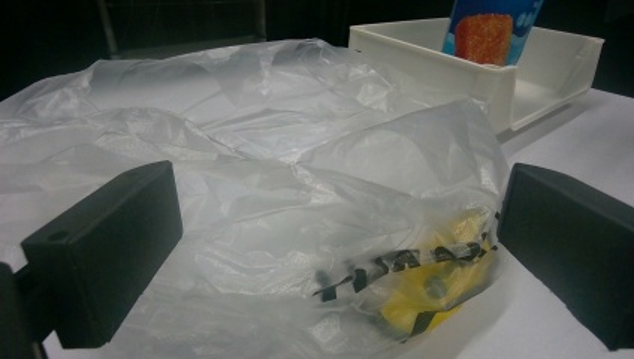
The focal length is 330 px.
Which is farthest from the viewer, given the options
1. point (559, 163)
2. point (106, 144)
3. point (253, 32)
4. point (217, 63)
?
point (253, 32)

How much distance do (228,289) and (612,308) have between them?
108 millimetres

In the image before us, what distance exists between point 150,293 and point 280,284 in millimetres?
49

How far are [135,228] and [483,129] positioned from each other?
20.4 centimetres

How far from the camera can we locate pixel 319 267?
0.131m

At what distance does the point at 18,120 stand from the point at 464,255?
0.200 meters

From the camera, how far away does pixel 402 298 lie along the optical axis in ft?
0.483

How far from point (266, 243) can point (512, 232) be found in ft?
0.279

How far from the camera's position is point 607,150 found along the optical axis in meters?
0.343

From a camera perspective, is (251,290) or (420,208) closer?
(251,290)

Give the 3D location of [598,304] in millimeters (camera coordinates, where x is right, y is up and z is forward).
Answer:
(54, -24, 62)

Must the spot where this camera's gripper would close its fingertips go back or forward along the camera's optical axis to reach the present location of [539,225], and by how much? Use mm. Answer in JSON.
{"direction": "back", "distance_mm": 38}

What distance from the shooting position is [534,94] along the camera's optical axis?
47.2 cm

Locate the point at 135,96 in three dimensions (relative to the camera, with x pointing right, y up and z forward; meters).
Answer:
(-0.124, 0.057, 0.219)

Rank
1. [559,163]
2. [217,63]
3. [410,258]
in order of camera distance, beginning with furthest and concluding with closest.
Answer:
[559,163]
[217,63]
[410,258]

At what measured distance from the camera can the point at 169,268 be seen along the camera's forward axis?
0.124m

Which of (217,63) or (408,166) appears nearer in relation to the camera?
(408,166)

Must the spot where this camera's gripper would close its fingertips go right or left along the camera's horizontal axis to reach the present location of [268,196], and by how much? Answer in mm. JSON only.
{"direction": "left", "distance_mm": 29}

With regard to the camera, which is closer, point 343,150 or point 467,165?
point 343,150

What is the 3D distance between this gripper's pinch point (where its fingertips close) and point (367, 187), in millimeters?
24

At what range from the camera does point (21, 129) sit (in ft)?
0.393

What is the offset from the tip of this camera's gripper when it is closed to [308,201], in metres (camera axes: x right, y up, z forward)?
(-0.013, -0.006, 0.012)

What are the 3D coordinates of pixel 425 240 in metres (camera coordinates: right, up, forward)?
(0.052, -0.029, 0.157)

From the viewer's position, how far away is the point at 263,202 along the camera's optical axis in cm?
12.9

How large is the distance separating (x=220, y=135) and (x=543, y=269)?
0.807 feet

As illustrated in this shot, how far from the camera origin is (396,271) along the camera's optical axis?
149 millimetres

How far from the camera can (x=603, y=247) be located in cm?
6.1
